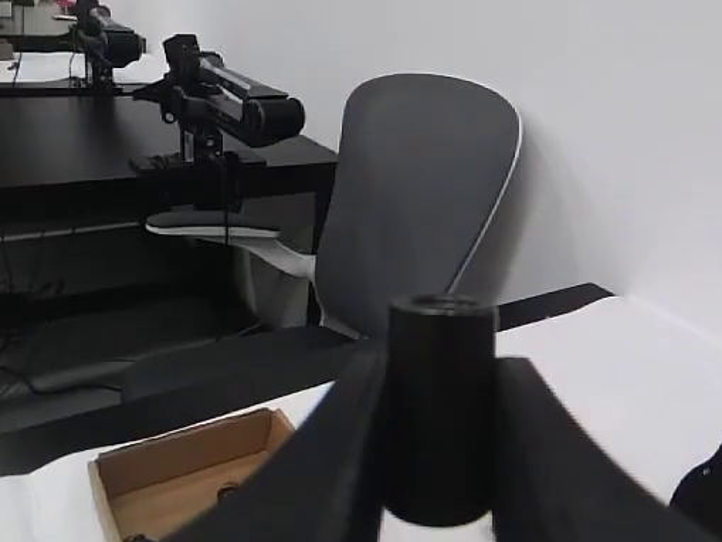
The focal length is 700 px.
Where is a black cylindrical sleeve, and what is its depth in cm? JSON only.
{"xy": [443, 426], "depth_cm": 10.3}
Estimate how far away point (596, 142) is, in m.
1.043
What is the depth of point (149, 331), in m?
2.149
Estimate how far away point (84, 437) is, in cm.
62.7
